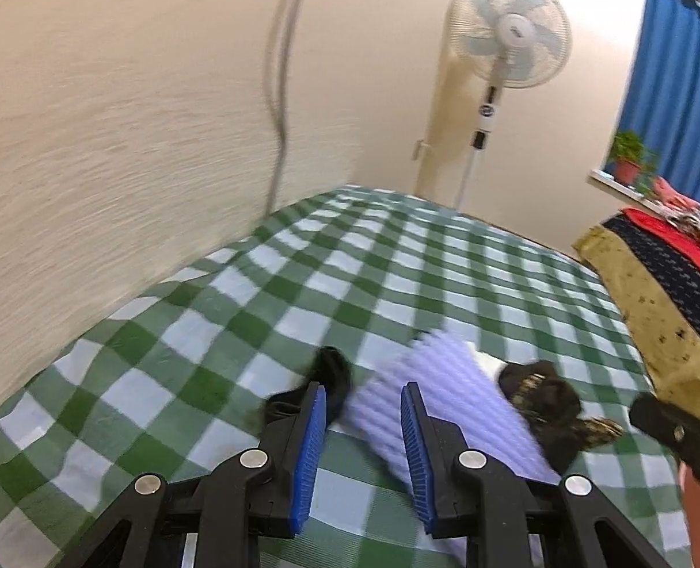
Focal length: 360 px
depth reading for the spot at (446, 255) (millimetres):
442
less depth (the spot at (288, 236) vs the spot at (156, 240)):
spot at (156, 240)
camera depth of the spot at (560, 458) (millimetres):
158
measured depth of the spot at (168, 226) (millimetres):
253
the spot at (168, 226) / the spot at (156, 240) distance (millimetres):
15
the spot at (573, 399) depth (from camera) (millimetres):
165
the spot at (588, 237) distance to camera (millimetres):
1027
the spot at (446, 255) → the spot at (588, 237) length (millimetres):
924
